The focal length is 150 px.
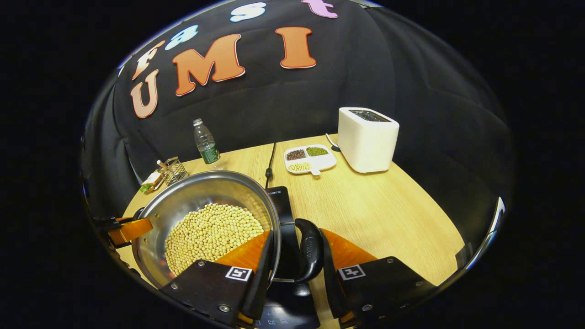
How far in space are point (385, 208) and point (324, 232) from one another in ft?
0.704

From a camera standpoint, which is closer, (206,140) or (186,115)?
(206,140)

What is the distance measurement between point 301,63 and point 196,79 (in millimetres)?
489

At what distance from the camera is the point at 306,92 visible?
0.571m

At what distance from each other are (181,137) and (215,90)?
34.8 cm

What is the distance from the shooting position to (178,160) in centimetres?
44.0

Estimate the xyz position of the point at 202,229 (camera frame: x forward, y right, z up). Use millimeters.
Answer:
(205, -165, -126)

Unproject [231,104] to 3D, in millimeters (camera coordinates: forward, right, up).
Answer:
(561, -280, 324)

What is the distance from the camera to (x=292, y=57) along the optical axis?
0.456 metres

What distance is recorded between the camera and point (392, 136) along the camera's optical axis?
0.276m

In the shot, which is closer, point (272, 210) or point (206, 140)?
point (272, 210)

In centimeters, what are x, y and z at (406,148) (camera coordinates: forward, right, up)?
(63.1, 63.8, 12.6)

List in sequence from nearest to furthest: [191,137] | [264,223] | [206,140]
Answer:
[264,223], [206,140], [191,137]

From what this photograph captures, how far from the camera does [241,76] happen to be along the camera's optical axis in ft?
1.599

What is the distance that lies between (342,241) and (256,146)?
618 mm

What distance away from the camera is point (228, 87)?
50.6 centimetres

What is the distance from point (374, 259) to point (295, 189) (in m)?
0.302

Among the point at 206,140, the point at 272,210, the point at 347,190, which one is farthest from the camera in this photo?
the point at 206,140

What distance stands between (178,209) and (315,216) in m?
0.292

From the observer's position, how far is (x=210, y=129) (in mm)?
613

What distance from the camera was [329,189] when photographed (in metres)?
0.347

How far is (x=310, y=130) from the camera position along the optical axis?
0.692 meters

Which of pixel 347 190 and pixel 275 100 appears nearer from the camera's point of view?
pixel 347 190
